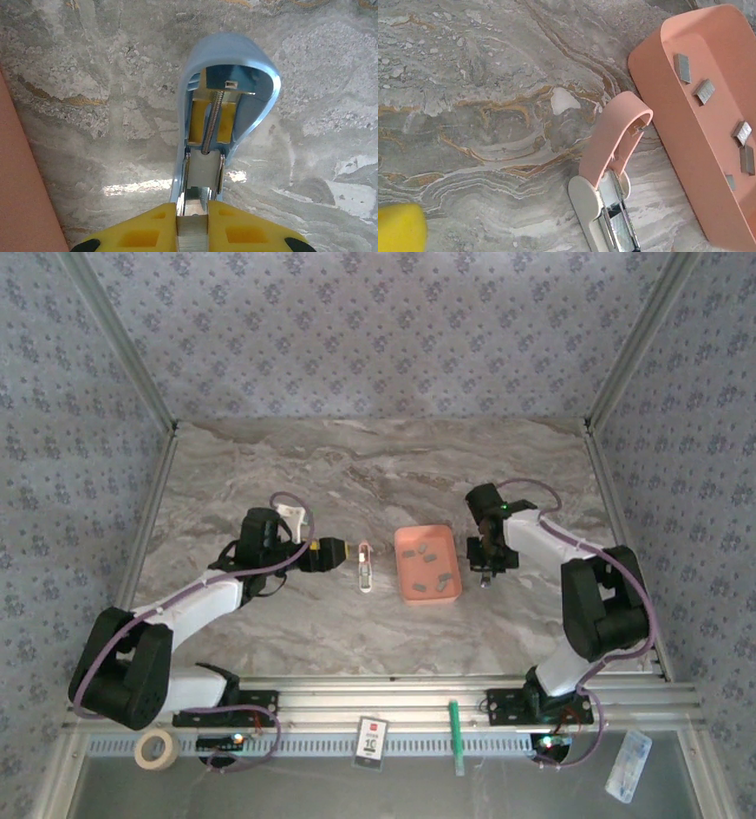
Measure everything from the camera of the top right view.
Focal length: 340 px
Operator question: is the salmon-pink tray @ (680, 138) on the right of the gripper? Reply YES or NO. YES
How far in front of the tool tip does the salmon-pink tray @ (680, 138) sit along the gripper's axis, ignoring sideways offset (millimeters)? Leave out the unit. 136
